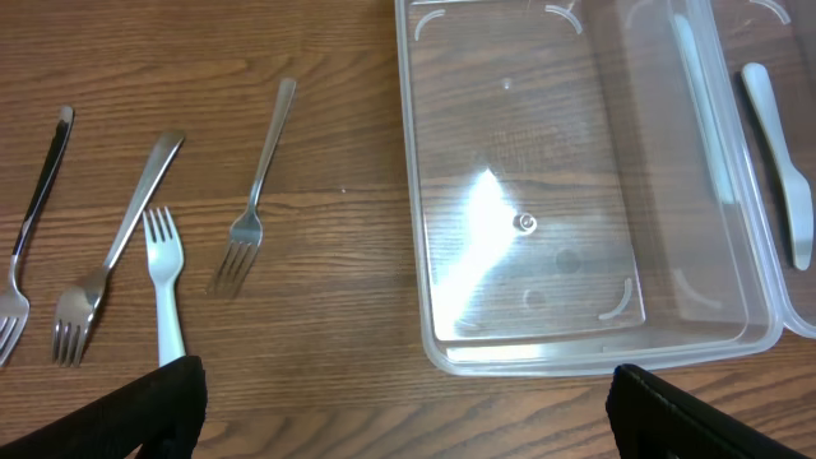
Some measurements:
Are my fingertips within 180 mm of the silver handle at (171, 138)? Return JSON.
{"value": false}
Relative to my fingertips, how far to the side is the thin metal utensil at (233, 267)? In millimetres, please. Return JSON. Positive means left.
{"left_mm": 128}
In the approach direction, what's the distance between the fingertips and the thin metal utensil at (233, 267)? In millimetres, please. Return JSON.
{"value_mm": 189}
